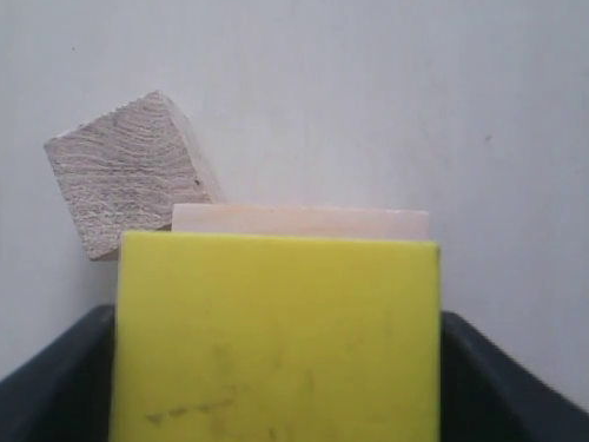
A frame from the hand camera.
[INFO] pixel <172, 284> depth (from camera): 9.9 centimetres
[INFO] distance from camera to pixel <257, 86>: 26.4 centimetres
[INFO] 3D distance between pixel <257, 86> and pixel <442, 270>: 11.6 centimetres
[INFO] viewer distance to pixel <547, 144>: 25.5 centimetres
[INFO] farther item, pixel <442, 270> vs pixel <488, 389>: Pixel <442, 270>
